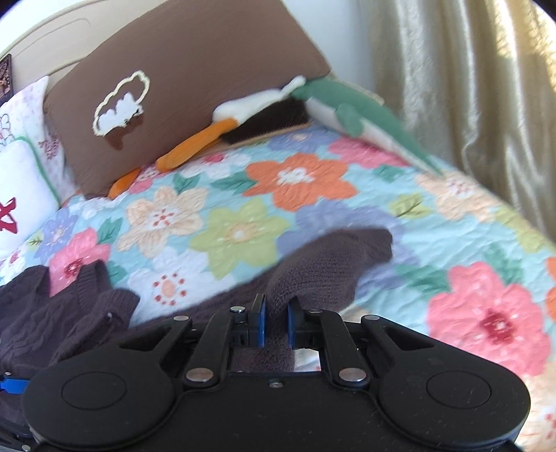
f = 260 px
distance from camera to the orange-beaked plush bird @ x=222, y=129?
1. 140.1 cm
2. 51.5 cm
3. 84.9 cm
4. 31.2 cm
2. 51.5 cm
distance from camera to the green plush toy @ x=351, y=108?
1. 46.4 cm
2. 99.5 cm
1. 46.4 cm
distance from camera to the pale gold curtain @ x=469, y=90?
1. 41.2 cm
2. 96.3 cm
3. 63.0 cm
1. 41.2 cm
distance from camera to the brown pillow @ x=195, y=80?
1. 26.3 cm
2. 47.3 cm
2. 47.3 cm
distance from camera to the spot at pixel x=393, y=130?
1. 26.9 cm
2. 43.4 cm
2. 43.4 cm
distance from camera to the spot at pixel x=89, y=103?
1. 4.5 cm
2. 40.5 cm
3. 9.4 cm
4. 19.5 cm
2. 40.5 cm
